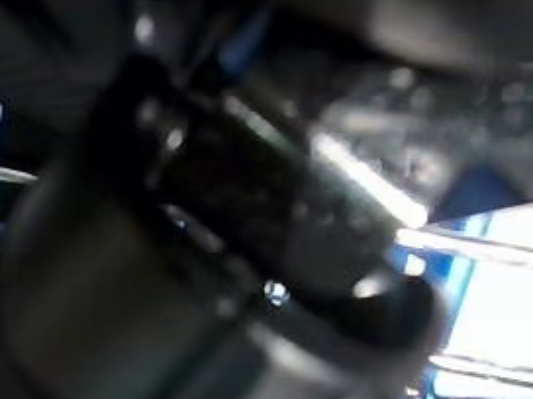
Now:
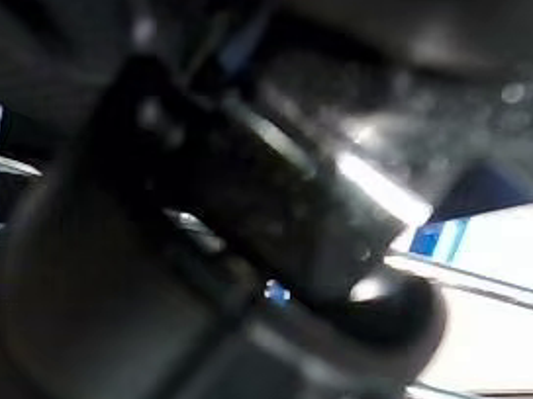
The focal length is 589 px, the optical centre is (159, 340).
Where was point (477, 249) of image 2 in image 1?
hidden
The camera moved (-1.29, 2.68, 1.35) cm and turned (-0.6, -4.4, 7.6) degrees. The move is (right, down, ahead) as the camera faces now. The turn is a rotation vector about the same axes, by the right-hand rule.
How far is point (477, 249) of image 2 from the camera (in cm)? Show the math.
In image 1: hidden, so can't triangulate
Depth ≈ 68.5 cm
